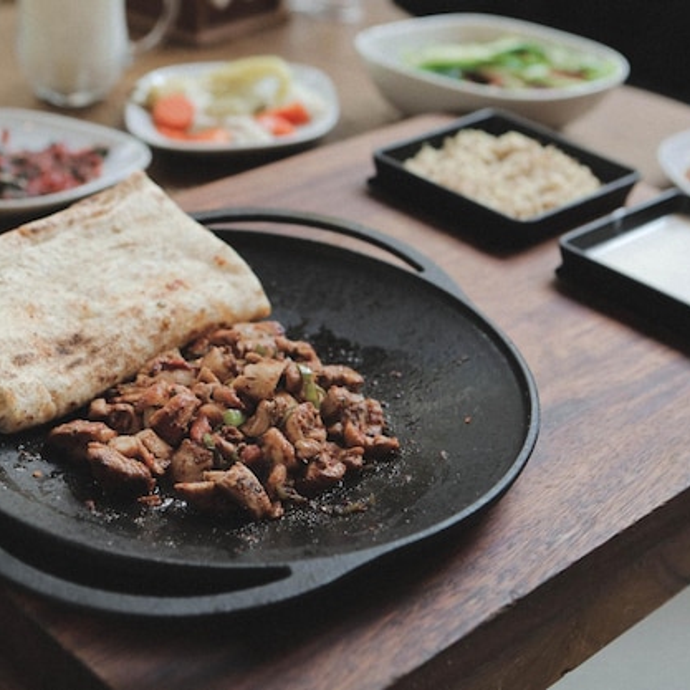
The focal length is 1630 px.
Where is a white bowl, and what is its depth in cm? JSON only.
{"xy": [467, 93], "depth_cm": 96.8}
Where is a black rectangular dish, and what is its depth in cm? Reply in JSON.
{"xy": [485, 214], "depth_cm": 82.3}
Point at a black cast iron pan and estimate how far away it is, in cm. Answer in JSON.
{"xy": [292, 551], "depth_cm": 60.9}
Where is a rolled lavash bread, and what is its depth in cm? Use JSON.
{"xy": [67, 301], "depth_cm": 69.4}
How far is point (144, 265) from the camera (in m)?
0.720
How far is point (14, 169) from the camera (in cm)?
87.0
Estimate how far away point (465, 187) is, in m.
0.856
